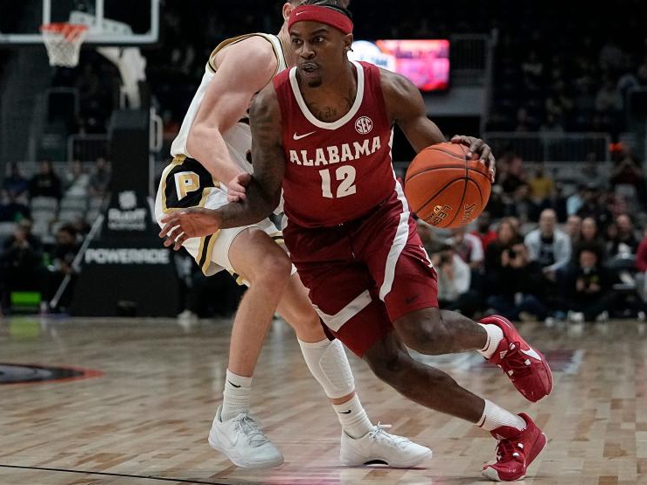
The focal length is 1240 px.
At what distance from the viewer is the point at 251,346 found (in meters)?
4.72

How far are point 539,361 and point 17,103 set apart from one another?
2063 cm

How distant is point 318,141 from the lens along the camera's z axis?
4.31 meters

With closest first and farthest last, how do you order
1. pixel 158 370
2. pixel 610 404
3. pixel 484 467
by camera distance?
pixel 484 467 → pixel 610 404 → pixel 158 370

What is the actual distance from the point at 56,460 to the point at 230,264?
983mm

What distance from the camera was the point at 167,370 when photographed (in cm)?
866

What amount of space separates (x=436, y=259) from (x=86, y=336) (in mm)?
4300

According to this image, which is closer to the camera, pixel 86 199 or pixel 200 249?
pixel 200 249

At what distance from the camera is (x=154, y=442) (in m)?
5.18

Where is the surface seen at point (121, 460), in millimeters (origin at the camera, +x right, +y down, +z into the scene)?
(-762, 823, 4686)

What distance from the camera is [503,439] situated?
433 centimetres

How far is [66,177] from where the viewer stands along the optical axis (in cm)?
2109

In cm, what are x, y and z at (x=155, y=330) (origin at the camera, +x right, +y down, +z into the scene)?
(-179, 94, 1320)

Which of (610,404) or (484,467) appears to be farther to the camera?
(610,404)

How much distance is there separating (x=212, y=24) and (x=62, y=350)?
52.5 ft

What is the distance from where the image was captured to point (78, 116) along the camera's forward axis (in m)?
22.3

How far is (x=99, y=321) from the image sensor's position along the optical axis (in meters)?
15.0

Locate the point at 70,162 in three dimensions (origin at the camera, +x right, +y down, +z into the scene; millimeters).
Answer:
(-4276, -1344, 21026)

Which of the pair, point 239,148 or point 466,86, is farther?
point 466,86

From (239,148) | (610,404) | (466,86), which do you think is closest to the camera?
(239,148)

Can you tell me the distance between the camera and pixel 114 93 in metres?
16.2

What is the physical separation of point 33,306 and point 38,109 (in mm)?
6894

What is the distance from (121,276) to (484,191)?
11.8 meters
